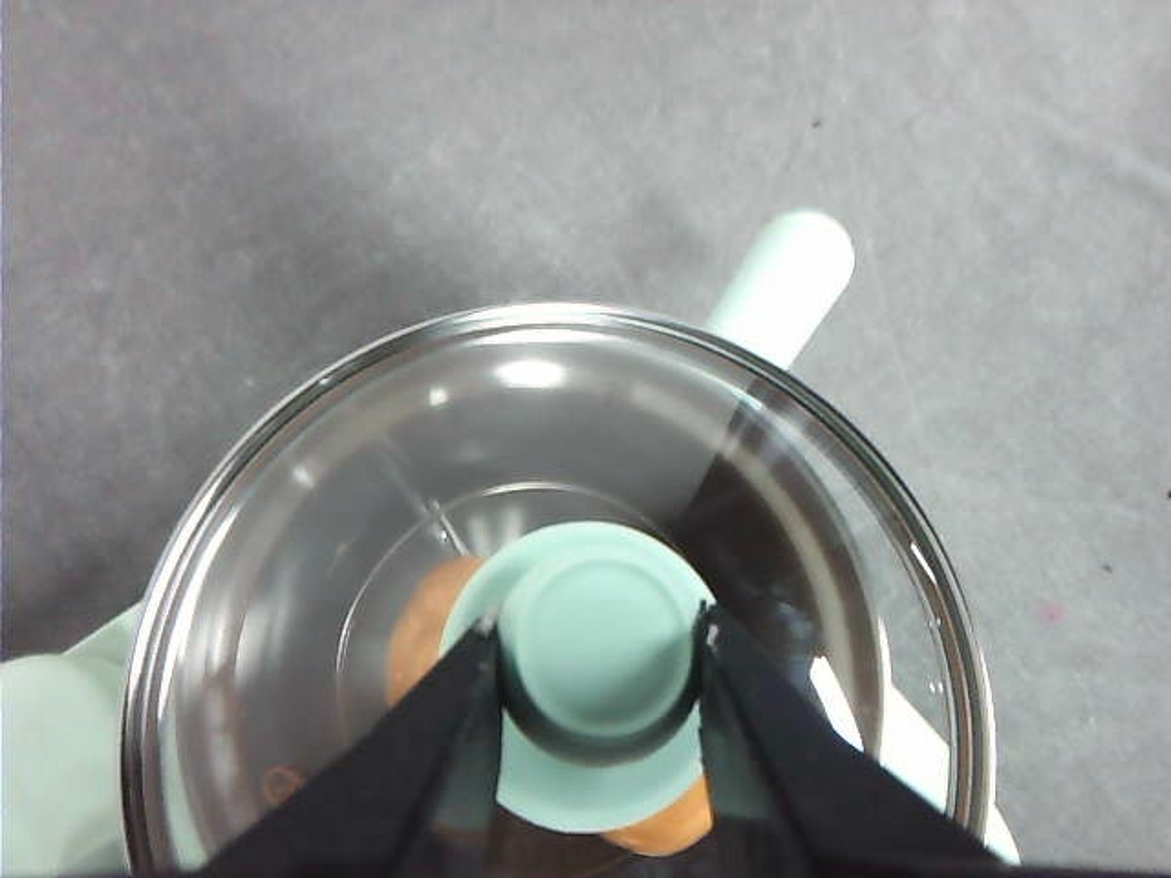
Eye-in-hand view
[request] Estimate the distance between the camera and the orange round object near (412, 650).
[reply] ~0.172 m
